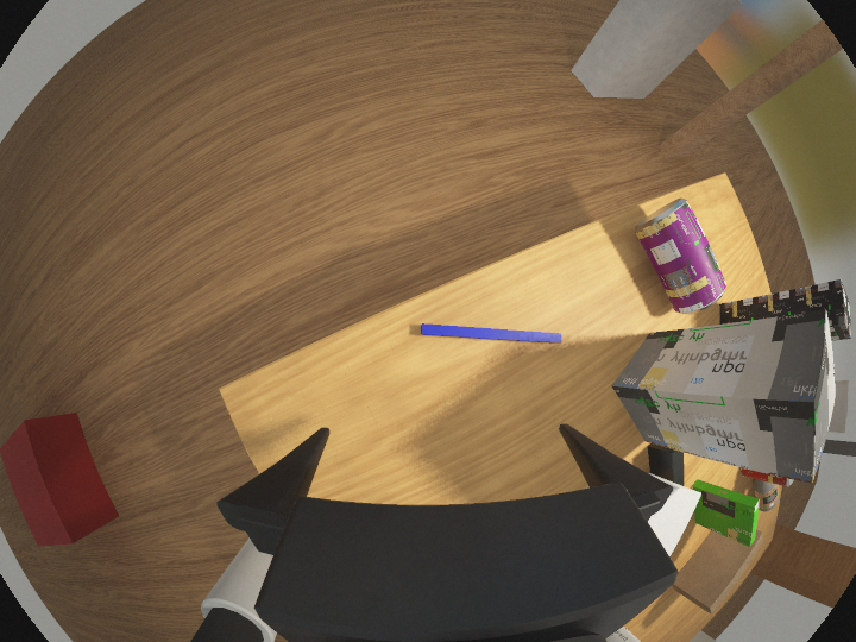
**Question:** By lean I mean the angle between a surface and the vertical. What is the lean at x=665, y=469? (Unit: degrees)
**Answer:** 0 deg.

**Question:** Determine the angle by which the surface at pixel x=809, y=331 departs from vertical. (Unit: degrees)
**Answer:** 0 deg.

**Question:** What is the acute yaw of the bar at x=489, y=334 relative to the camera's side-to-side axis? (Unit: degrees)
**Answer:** 3 deg.

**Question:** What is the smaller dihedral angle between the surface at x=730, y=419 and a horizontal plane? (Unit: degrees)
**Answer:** 90 deg.

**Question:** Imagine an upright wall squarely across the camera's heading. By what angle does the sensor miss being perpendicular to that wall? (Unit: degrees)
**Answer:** 9 deg.

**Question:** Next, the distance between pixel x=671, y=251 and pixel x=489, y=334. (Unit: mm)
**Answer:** 209 millimetres.

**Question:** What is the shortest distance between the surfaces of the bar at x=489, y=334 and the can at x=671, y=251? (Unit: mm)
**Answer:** 143 millimetres.

